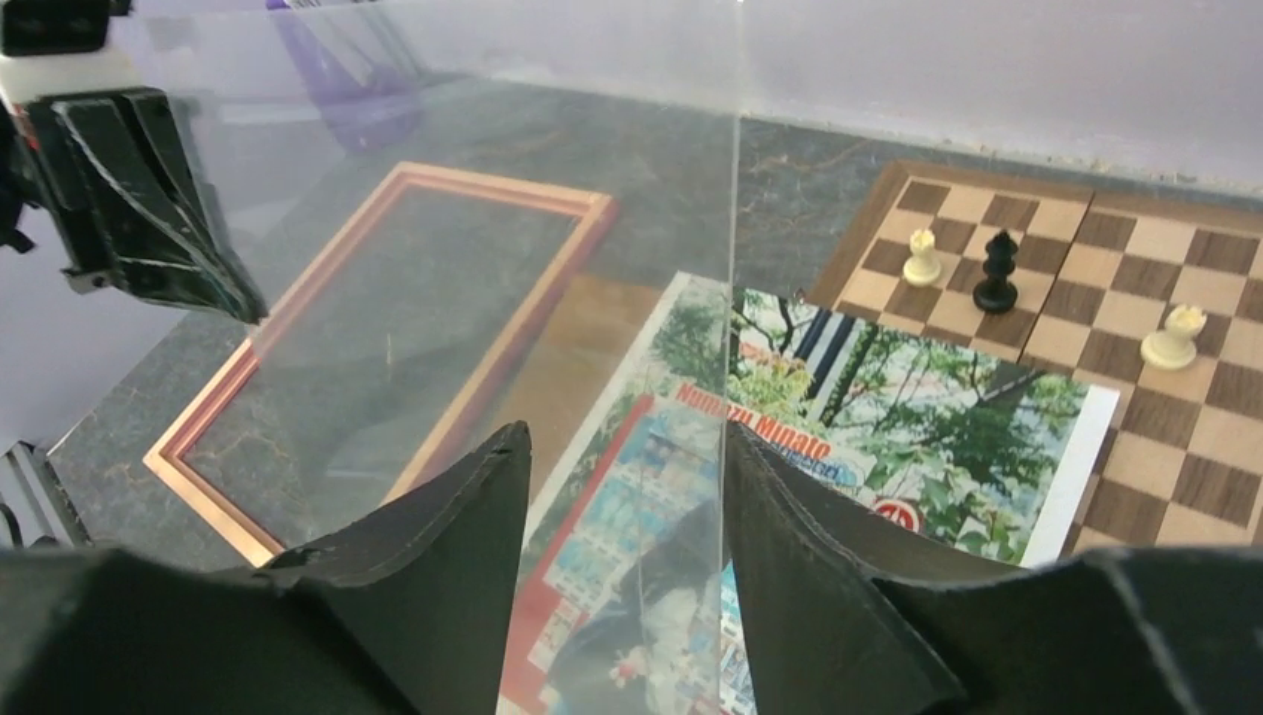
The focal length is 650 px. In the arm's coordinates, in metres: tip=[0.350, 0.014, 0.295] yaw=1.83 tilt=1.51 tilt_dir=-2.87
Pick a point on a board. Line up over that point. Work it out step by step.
Board: pixel (1125, 256)
Going straight down, the gripper lands at: (778, 658)
Error right in the image ≈ 0.248 m
Error up in the image ≈ 0.213 m
Image right, in the arm's axes = (cos(yaw), sin(yaw)) = (cos(1.83), sin(1.83)) = (-0.256, 0.967)
Image up, in the arm's axes = (-sin(yaw), cos(yaw)) = (-0.967, -0.256)
Move = error right · image right + error up · image up = 0.248 · (-0.256, 0.967) + 0.213 · (-0.967, -0.256) = (-0.269, 0.185) m
Goal = tip + move = (0.350, 0.014) + (-0.269, 0.185) = (0.081, 0.199) m
Distance to move = √((-0.269)² + 0.185²) = 0.326 m
Lined up before the move (within 0.02 m)? 0.326 ≥ 0.02, so no
